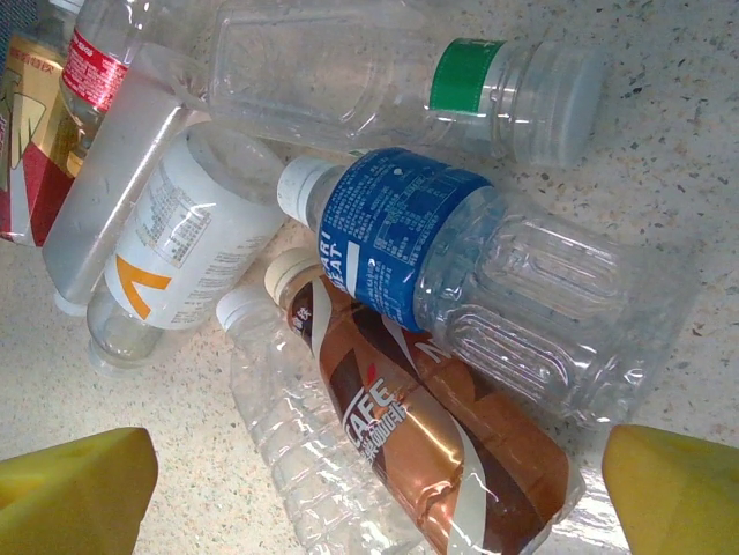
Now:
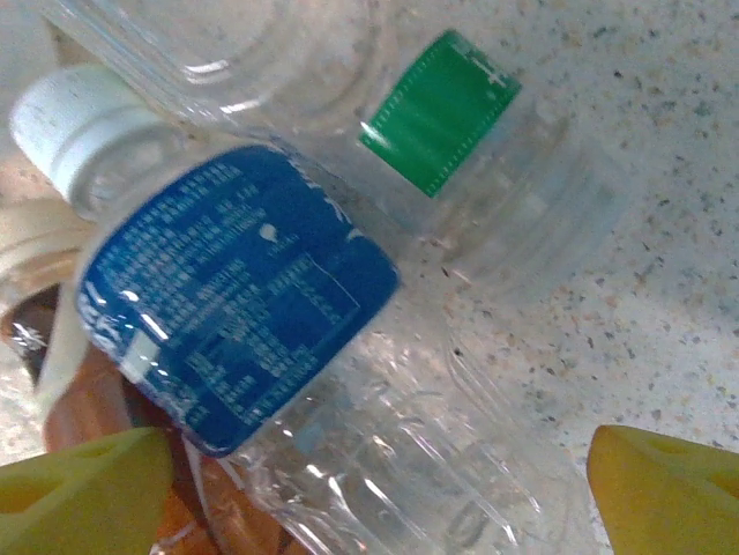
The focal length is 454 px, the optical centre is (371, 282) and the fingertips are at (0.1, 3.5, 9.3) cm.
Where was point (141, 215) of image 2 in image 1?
[337, 187]
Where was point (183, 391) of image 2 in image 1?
[377, 267]
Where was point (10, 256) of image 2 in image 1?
[284, 278]
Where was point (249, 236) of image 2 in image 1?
[388, 175]
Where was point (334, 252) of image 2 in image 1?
[436, 171]
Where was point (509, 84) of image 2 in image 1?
[497, 43]
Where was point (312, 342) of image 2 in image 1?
[433, 209]
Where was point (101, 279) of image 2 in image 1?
[327, 224]
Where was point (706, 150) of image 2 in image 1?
[693, 14]
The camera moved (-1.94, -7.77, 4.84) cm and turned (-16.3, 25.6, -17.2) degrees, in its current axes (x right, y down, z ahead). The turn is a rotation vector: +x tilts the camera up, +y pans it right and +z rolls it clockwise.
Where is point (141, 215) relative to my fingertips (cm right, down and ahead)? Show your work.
Same point in image 1: (337, 187)
Lens distortion: small
With the camera's turn undone = (337, 187) rotated by (16.3, -25.6, 17.2) degrees = (157, -30)
Shift in y = -30 - 215 = -245 px
Pixels from centre = -30 - 282 = -312 px
Depth = (focal length * move down - pixels from centre * move ahead) / shift = (454 * (-7.77) - (-312) * 4.84) / (-245) = (-3527.58 - (-1510.08)) / (-245) = -2017.5 / (-245) = 8.2 cm
Right of the camera = (x - centre x) * depth / focal length = (141 - 371) * 8.2 / 454 = -4.2 cm
Down from the camera = (y - centre y) * depth / focal length = (215 - 282) * 8.2 / 454 = -1.2 cm
Offset = (right, down, depth) - fingertips = (-4.2, -1.2, 8.2) - (0.1, 3.5, 9.3) = (-4.3, -4.7, -1.1) cm
Is that point where the fingertips would close? no
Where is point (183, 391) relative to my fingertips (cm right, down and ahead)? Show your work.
Same point in image 1: (377, 267)
Lens distortion: small
With the camera's turn undone = (377, 267) rotated by (16.3, -25.6, 17.2) degrees = (184, 93)
Shift in y = 93 - 391 = -298 px
Pixels from centre = 93 - 282 = -189 px
Depth = (focal length * move down - pixels from centre * move ahead) / shift = (454 * (-7.77) - (-189) * 4.84) / (-298) = (-3527.58 - (-914.76)) / (-298) = -2612.82 / (-298) = 8.8 cm
Right of the camera = (x - centre x) * depth / focal length = (183 - 371) * 8.8 / 454 = -3.6 cm
Down from the camera = (y - centre y) * depth / focal length = (391 - 282) * 8.8 / 454 = 2.1 cm
Offset = (right, down, depth) - fingertips = (-3.6, 2.1, 8.8) - (0.1, 3.5, 9.3) = (-3.7, -1.4, -0.5) cm
Is that point where the fingertips would close? maybe
